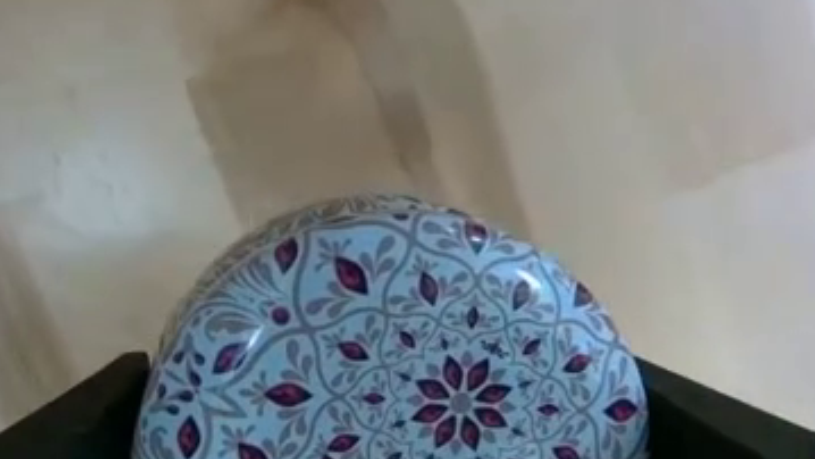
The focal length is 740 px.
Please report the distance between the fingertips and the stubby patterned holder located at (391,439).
Approximately 2.5 cm
